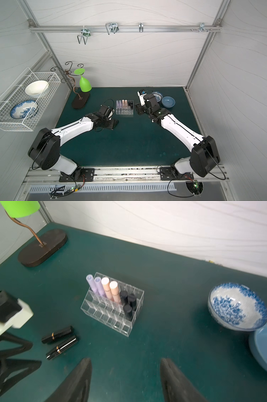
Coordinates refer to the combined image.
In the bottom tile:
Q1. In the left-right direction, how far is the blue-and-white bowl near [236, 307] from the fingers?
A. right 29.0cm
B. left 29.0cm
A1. A.

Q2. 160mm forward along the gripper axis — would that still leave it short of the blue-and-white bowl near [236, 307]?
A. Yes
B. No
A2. A.

